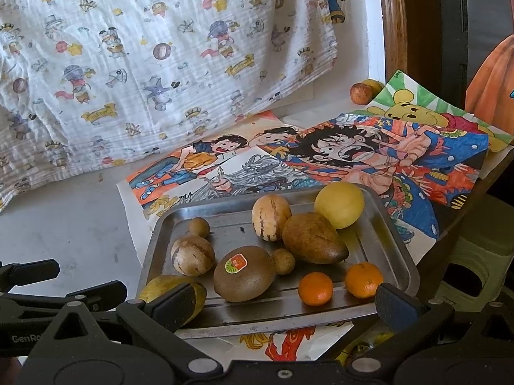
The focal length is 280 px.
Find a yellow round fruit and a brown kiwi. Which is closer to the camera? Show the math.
Yellow round fruit: pixel (339, 204), depth ~ 31.3 cm
Brown kiwi: pixel (244, 273), depth ~ 25.3 cm
Depths: 25.3 < 31.3
Closer to the camera: brown kiwi
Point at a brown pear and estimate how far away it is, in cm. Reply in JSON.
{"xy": [314, 238], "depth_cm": 28.1}
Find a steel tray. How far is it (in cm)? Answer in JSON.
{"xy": [394, 237], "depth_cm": 29.8}
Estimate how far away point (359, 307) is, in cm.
24.3
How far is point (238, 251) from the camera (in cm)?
26.6
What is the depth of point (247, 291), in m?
0.26
